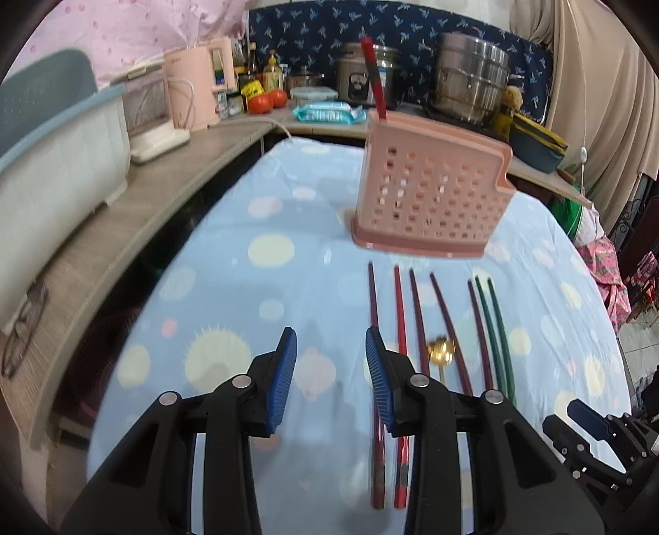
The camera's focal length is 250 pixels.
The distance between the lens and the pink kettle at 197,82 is 43.2 centimetres.
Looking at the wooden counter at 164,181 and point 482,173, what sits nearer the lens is point 482,173.
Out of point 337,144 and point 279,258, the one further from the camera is point 337,144.
